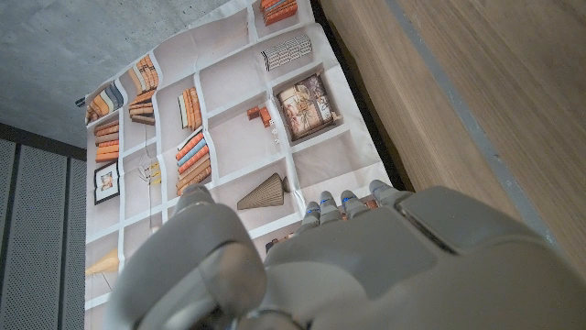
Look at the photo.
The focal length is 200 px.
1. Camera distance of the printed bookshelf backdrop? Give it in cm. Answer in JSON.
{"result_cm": 55.1}
